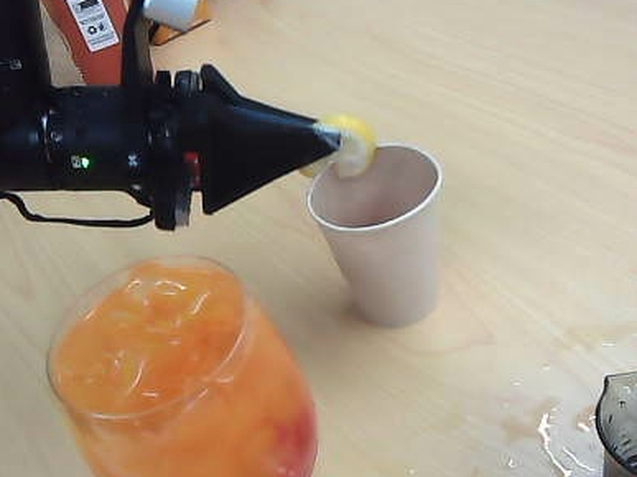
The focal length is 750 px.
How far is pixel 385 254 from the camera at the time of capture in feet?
1.36

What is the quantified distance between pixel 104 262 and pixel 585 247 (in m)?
0.35

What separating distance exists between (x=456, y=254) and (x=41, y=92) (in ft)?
0.90

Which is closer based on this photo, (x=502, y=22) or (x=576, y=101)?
(x=576, y=101)

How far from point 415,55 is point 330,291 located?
0.975 feet

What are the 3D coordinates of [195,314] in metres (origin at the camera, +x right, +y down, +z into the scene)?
(-0.038, 0.024, 0.229)

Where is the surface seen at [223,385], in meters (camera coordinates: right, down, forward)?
(-0.027, 0.041, 0.206)

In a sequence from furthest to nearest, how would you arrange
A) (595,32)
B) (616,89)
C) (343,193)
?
(595,32) → (616,89) → (343,193)

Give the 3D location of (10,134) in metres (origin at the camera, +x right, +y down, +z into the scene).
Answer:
(-0.156, -0.053, 0.380)

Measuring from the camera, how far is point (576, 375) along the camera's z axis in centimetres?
41.3

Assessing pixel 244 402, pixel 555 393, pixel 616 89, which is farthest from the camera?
pixel 616 89

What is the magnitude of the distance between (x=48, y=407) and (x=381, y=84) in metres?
0.39

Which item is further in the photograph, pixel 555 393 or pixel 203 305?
pixel 555 393

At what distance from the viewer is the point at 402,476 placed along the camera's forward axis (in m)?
0.39

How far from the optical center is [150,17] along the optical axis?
13.98 inches

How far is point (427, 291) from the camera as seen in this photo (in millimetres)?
453

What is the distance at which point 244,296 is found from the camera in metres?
0.23

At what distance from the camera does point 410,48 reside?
71.4 cm

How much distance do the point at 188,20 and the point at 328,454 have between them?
238 mm

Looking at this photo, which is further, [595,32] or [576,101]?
[595,32]

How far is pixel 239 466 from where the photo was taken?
216 millimetres

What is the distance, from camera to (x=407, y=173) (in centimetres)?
44.9

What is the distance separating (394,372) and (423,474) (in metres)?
0.07
